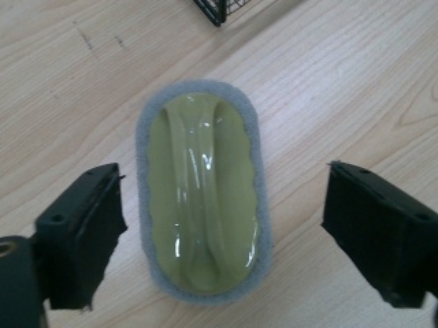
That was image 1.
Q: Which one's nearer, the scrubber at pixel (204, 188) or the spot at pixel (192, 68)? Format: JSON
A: {"value": "scrubber at pixel (204, 188)"}
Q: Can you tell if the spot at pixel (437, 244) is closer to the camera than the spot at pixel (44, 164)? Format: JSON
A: {"value": true}
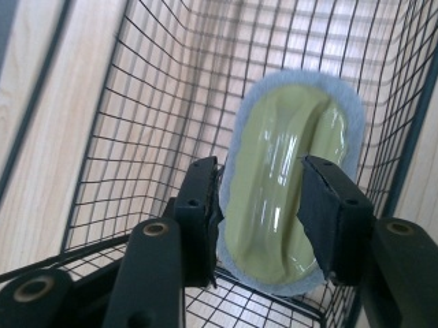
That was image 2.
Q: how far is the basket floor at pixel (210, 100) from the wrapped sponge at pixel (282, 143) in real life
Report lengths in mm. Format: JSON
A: {"value_mm": 80}
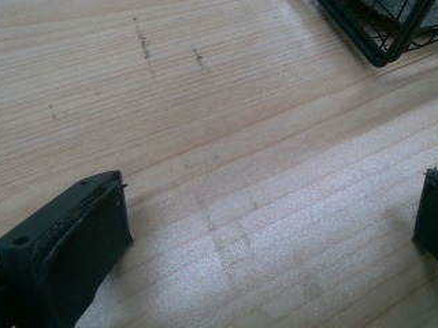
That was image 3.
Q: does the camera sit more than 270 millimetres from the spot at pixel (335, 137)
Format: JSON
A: {"value": false}
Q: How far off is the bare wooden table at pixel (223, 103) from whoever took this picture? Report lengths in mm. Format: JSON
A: {"value_mm": 124}
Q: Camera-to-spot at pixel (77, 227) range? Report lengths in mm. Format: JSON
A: {"value_mm": 65}
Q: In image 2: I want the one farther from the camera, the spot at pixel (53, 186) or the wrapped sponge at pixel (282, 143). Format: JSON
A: {"value": "spot at pixel (53, 186)"}
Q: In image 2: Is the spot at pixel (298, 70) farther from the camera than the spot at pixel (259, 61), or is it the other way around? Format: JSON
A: {"value": "spot at pixel (259, 61)"}
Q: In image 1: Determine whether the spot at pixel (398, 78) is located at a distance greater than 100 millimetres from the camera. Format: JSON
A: {"value": true}
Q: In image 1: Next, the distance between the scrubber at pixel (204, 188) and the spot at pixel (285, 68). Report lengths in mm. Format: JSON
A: {"value_mm": 113}
